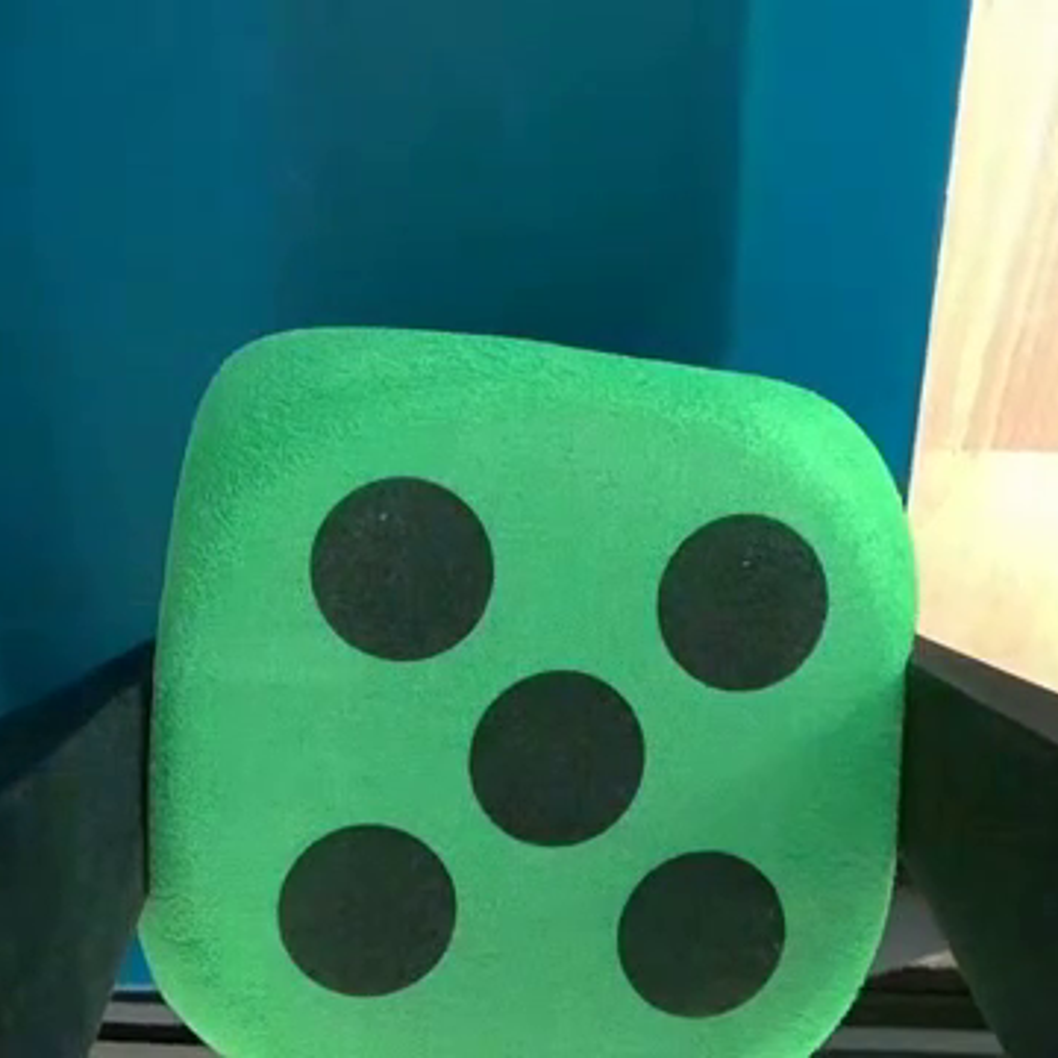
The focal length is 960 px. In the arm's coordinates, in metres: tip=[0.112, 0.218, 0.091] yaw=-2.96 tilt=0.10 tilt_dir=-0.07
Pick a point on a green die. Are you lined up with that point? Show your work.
Green die: at (536, 601)
Spot straight below the gripper: (543, 686)
Gap right in the picture ~ -0.001 m
Gap up in the picture ~ 0.016 m
Picture right, in the arm's axes = (cos(yaw), sin(yaw)) = (cos(-2.96), sin(-2.96)) = (-0.984, -0.181)
Picture up, in the arm's axes = (-sin(yaw), cos(yaw)) = (0.181, -0.984)
Move = gap right * picture right + gap up * picture up = -0.001 * (-0.984, -0.181) + 0.016 * (0.181, -0.984) = (0.004, -0.016) m
Goal = tip + move = (0.112, 0.218) + (0.004, -0.016) = (0.116, 0.202) m
Length of the move = sqrt(0.004**2 + (-0.016)**2) = 0.016 m
Lined up (within 0.02 m)? 0.016 < 0.02, so yes
